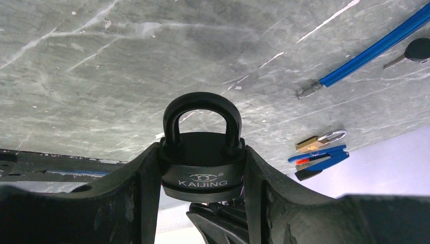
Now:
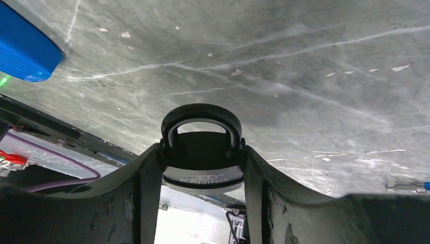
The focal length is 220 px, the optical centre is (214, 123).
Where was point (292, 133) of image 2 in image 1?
[194, 71]
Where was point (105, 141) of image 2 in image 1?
[46, 153]
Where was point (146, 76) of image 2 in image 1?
[35, 57]
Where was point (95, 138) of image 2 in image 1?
[34, 154]
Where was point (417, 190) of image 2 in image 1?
[316, 88]
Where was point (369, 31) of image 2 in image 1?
out of view
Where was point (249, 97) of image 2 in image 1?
[135, 46]
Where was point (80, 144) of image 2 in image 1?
[24, 168]
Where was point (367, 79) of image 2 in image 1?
out of view
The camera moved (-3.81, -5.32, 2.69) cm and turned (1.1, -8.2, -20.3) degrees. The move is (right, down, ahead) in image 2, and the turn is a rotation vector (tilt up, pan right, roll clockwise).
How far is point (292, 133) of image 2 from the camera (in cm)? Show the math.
In image 1: (194, 71)
Lens distortion: small
Without the rotation = (194, 71) rotated by (-1.1, 8.2, 20.3) degrees = (243, 77)
Parallax in y = 77 − 133 = -56 px
Pixels from centre = 77 − 123 = -46 px
Depth = (focal length × move down − pixels from centre × move ahead) / parallax = (220 × (-5.32) − (-46) × 2.69) / (-56) = (-1170.4 − (-123.74)) / (-56) = -1046.66 / (-56) = 18.7 cm
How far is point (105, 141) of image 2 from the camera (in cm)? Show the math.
In image 1: (46, 153)
Lens distortion: small
Without the rotation = (46, 153) rotated by (-1.1, 8.2, 20.3) degrees = (90, 105)
Parallax in y = 105 − 141 = -36 px
Pixels from centre = 105 − 123 = -18 px
Depth = (focal length × move down − pixels from centre × move ahead) / parallax = (220 × (-5.32) − (-18) × 2.69) / (-36) = (-1170.4 − (-48.42)) / (-36) = -1121.98 / (-36) = 31.2 cm
